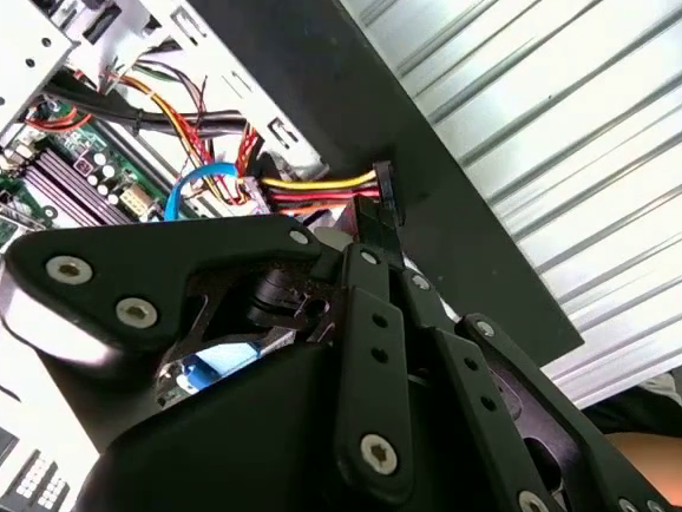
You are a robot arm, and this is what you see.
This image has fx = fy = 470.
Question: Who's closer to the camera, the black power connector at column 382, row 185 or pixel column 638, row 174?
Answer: black power connector at column 382, row 185

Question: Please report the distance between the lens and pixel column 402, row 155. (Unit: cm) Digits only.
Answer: 16

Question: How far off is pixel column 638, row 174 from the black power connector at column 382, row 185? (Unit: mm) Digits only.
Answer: 282

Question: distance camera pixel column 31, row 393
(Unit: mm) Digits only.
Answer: 70

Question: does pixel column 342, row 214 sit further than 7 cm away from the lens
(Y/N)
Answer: Y.

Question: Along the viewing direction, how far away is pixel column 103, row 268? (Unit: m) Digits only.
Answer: 0.08

